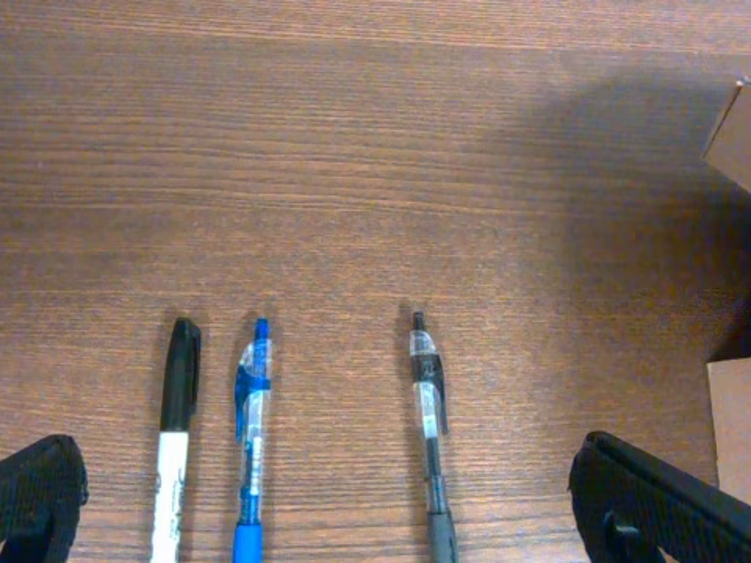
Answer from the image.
Tell the distance of the fingers tips to the dark slim pen at (426, 365).
Answer:
About 143 mm.
How much further along its pointing direction must the tool tip go to reach the level of the blue pen at (252, 383)?
Answer:
About 112 mm.
is the blue pen at (252, 383) left of the jaws
Answer:
Yes.
